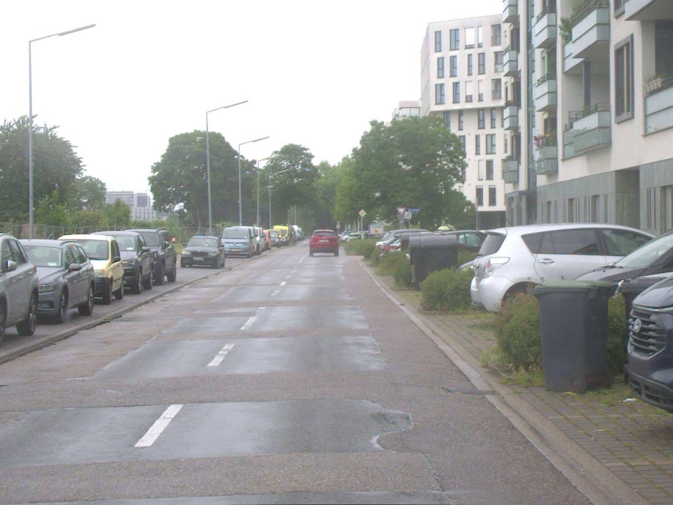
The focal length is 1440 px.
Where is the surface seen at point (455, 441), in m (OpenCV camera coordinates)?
(0.88, 1.40, 10.74)

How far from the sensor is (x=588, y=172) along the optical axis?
56.4m

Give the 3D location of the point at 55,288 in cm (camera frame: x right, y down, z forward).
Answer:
(-497, 64, 2550)

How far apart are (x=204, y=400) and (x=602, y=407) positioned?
373 centimetres

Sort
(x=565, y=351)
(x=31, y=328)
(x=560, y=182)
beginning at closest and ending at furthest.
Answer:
(x=565, y=351) → (x=31, y=328) → (x=560, y=182)

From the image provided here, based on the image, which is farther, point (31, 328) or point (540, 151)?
point (540, 151)

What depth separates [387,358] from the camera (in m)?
17.9

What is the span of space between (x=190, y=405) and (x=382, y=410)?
1.95m

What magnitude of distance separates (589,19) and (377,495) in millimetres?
47217

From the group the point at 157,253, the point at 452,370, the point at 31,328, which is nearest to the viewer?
the point at 452,370

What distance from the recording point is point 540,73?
71.1 m

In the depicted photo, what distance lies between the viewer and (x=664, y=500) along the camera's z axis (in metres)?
8.38

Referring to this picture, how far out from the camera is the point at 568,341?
538 inches

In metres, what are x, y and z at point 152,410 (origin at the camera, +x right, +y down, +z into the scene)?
(-1.68, 1.44, 13.18)

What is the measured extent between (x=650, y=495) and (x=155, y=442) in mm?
3866

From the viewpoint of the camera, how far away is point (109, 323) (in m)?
27.3

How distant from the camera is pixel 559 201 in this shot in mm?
64231

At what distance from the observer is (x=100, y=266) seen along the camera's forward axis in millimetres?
28805

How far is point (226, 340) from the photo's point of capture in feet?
70.5

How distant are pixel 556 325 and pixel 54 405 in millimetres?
4863

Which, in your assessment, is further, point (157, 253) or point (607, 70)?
point (607, 70)

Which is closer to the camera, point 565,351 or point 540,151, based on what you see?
point 565,351

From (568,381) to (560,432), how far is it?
2362 mm
